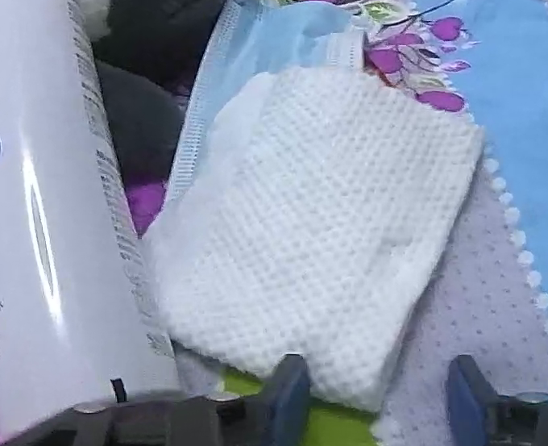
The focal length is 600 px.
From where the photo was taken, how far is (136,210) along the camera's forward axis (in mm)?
258

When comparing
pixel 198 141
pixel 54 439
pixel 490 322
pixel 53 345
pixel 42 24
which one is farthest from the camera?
pixel 198 141

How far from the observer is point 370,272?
0.605 feet

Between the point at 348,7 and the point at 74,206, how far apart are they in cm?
24.1

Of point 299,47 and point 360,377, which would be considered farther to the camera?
point 299,47

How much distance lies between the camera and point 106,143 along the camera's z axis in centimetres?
20.0

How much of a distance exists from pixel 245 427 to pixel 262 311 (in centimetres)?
7.9

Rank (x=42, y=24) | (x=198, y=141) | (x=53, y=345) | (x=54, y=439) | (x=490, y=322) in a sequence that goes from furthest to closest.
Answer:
(x=198, y=141)
(x=42, y=24)
(x=490, y=322)
(x=53, y=345)
(x=54, y=439)

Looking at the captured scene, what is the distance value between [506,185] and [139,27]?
0.605 feet

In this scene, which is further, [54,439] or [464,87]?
[464,87]

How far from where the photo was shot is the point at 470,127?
226mm

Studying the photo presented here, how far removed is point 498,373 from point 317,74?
5.48 inches

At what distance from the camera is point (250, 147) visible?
230 millimetres

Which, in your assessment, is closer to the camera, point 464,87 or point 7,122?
point 7,122

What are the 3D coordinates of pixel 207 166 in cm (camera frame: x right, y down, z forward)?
(-2.7, -2.2, 23.9)

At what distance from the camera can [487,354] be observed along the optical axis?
0.526 ft

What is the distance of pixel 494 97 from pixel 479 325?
122mm

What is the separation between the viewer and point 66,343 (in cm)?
14.9

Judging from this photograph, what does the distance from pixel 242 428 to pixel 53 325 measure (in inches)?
2.75

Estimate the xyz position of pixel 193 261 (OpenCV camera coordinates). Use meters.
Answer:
(-0.028, 0.013, 0.209)

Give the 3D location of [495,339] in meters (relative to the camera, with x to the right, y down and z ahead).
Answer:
(0.063, 0.034, 0.164)

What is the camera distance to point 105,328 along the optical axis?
0.154 m

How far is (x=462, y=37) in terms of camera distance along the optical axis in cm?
29.7
